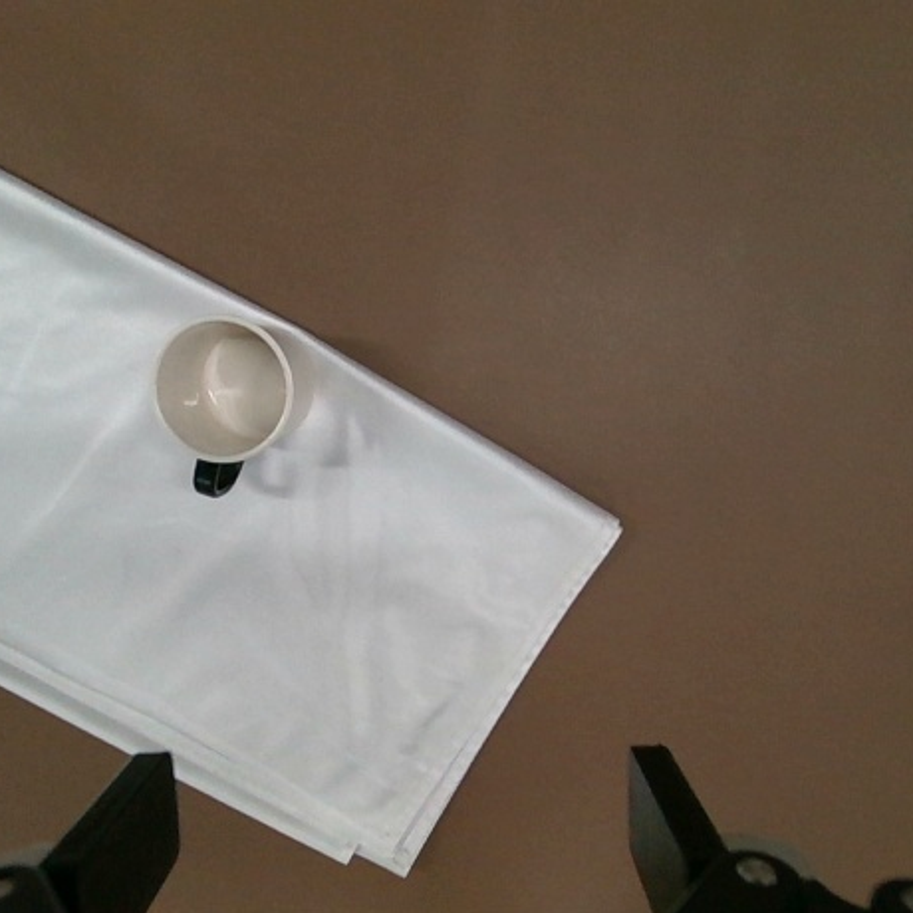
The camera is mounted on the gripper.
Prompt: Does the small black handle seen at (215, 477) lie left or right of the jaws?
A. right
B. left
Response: B

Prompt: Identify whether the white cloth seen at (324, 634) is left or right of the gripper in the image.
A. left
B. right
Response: A

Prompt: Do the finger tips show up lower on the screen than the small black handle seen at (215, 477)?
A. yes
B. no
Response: A

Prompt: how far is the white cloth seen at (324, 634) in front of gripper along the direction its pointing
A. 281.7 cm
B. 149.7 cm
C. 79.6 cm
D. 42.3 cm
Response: D

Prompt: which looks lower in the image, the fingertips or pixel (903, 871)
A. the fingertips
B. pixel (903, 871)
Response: B

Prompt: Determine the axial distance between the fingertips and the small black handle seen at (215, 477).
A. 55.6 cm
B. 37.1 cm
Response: B

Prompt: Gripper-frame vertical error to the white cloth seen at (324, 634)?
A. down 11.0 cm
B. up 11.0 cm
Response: A

